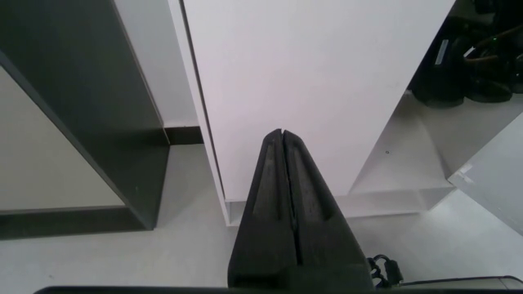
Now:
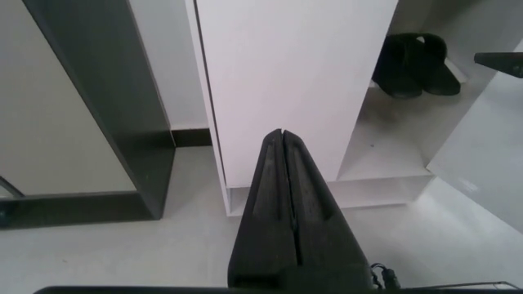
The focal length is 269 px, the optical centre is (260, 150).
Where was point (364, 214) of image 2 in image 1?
[374, 224]
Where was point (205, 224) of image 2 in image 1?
[202, 235]
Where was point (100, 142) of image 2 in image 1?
[76, 159]
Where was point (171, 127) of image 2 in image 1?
[164, 125]
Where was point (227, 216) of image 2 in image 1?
[226, 226]
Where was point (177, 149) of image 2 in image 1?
[172, 147]
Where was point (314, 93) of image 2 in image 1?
[332, 108]
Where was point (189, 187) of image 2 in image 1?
[184, 191]
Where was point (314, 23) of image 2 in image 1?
[340, 26]
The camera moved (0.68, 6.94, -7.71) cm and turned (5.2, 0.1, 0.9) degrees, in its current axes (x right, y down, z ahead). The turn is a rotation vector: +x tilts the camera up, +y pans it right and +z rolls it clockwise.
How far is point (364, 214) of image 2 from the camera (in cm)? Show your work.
Same point in image 1: (374, 224)
Lens distortion: small
Corrected for the turn = (374, 224) rotated by (-5.2, -0.1, -0.9) degrees = (378, 249)
Disparity in y = 249 - 214 = 35 px
Pixels from centre = 249 - 150 = 99 px
Depth = (focal length * move down - pixels from centre * move ahead) / disparity = (269 * 6.94 - 99 * (-7.71)) / 35 = (1866.86 - (-763.29)) / 35 = 2630.15 / 35 = 75.1 cm
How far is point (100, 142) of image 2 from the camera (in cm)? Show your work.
Same point in image 1: (76, 159)
Lens distortion: small
Corrected for the turn = (76, 159) rotated by (-5.2, -0.1, -0.9) degrees = (74, 187)
Disparity in y = 187 - 142 = 45 px
Pixels from centre = 187 - 150 = 37 px
Depth = (focal length * move down - pixels from centre * move ahead) / disparity = (269 * 6.94 - 37 * (-7.71)) / 45 = (1866.86 - (-285.27)) / 45 = 2152.13 / 45 = 47.8 cm
